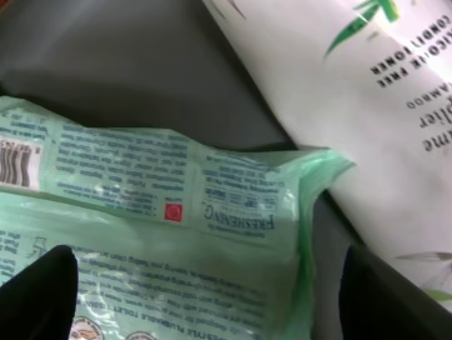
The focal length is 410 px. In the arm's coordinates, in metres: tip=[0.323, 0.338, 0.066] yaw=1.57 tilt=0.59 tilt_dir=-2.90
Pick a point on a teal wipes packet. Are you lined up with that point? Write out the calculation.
Teal wipes packet: pixel (179, 215)
Where the gripper would land: (208, 252)
Gap right in the image ~ -0.008 m
Gap up in the image ~ 0.010 m
Image right, in the arm's axes = (cos(yaw), sin(yaw)) = (cos(1.57), sin(1.57)) = (0.001, 1.000)
Image up, in the arm's axes = (-sin(yaw), cos(yaw)) = (-1.000, 0.001)
Move = gap right * image right + gap up * image up = -0.008 * (0.001, 1.000) + 0.010 * (-1.000, 0.001) = (-0.010, -0.008) m
Goal = tip + move = (0.323, 0.338) + (-0.010, -0.008) = (0.313, 0.330) m
Distance to move = sqrt((-0.010)**2 + (-0.008)**2) = 0.013 m
Lined up (within 0.02 m)? 0.013 < 0.02, so yes
